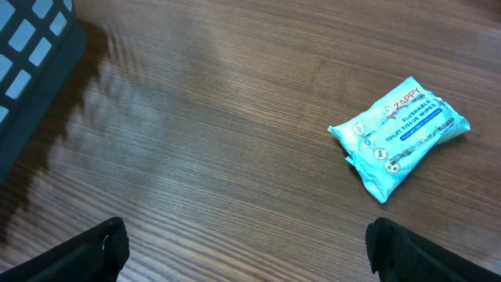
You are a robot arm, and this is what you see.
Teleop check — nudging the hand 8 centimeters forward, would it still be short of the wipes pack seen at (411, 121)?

yes

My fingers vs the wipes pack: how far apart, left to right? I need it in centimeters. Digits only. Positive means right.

15.5

